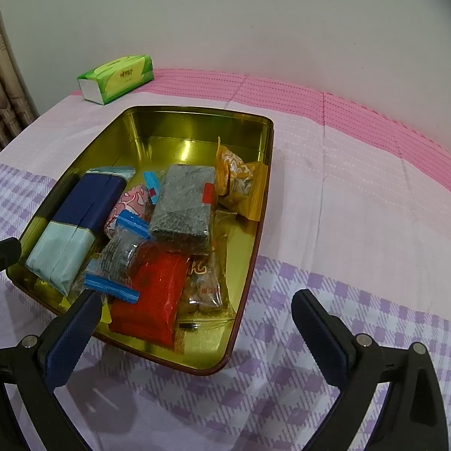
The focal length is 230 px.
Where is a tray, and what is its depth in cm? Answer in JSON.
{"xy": [146, 138], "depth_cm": 28.4}
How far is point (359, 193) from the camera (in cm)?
21.4
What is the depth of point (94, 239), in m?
0.171
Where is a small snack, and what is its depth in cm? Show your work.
Position in the image: (180, 224)
Edges: (155, 206), (212, 211)
Size in pixels = sqrt((212 - 155)^2 + (211 - 206)^2) = 57 px
Real size ≈ 3.6 cm
Depth = focal length * real size / size in pixels = 230 * 3.6 / 57 = 14.5 cm
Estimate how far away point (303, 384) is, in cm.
12.1
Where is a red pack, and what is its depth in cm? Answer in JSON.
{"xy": [149, 320], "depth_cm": 13.4}
